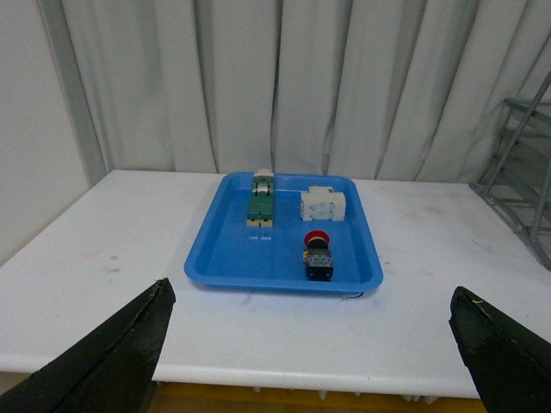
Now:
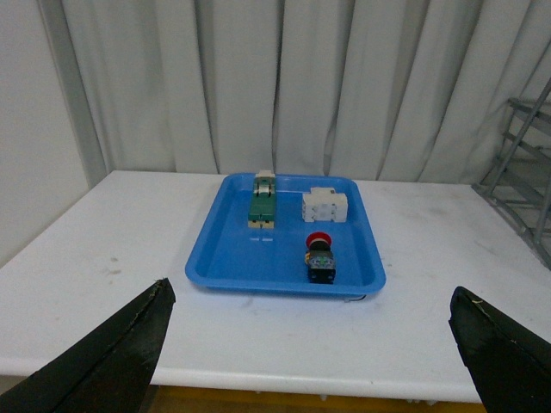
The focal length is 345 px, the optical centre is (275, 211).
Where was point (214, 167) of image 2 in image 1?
[213, 166]
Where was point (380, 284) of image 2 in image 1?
[378, 282]
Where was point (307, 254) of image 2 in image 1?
[305, 252]
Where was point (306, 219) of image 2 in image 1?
[305, 218]
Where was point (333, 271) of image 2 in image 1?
[331, 269]
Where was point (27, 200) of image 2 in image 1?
[27, 199]
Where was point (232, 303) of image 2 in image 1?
[231, 300]
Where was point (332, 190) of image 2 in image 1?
[331, 189]
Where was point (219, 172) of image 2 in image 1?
[218, 171]
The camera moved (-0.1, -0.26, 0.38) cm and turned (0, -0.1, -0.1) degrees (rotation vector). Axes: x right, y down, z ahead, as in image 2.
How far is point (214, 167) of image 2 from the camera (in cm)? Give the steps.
Same point in image 1: (213, 166)
Lens distortion: small
Corrected for the turn = (213, 166) rotated by (0, 0.1, 0.1) degrees = (214, 166)
Disparity in y = 166 − 167 = -1 px, too small to triangulate
Depth ≈ 74.2 cm
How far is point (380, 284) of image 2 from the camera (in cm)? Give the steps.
Same point in image 1: (378, 282)
Lens distortion: small
Corrected for the turn = (378, 282) rotated by (0, 0.1, 0.1) degrees = (379, 282)
Disparity in y = 282 − 284 = -2 px, too small to triangulate
Depth ≈ 43.7 cm
